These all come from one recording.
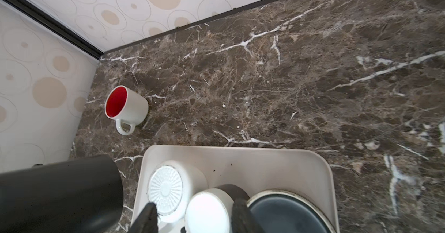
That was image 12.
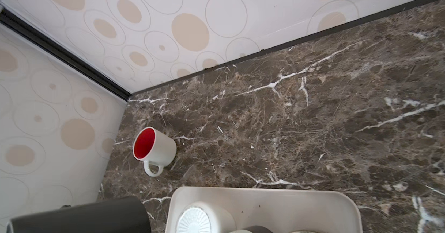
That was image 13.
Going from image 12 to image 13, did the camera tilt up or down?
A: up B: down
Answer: A
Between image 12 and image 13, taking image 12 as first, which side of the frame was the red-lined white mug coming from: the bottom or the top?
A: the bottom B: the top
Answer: B
